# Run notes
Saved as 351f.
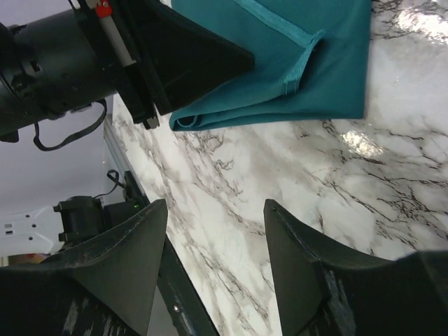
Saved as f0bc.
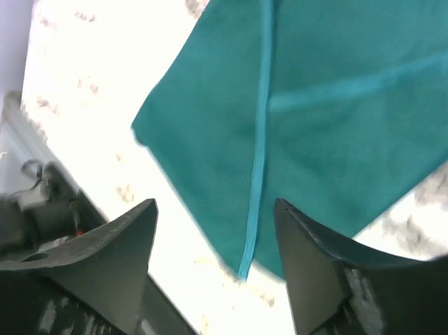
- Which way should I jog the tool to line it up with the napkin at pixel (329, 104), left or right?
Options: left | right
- right
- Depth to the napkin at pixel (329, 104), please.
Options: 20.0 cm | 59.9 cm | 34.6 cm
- 20.0 cm
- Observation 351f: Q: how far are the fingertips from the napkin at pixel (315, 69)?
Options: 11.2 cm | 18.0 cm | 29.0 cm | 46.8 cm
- 11.2 cm
